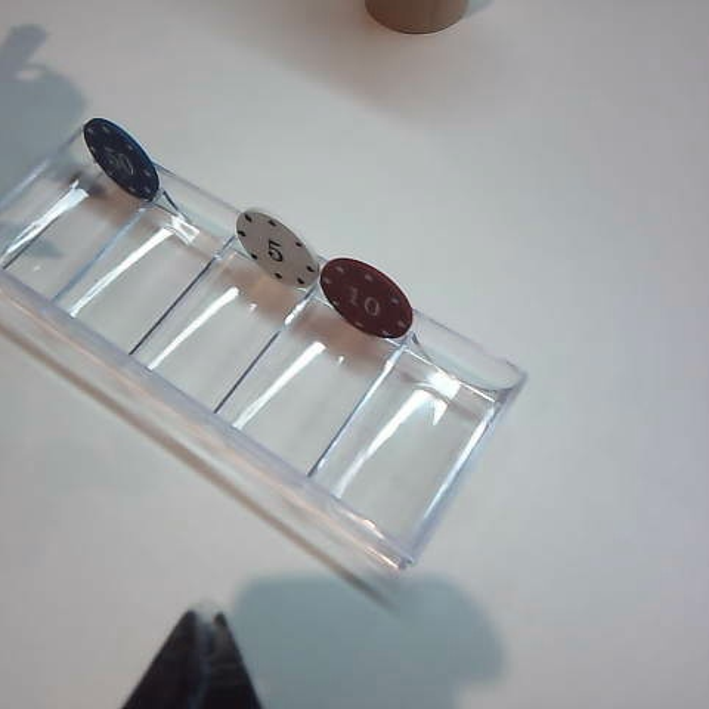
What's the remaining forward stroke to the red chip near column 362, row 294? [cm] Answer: 15.8 cm
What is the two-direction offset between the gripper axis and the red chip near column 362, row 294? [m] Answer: right 0.040 m and down 0.028 m
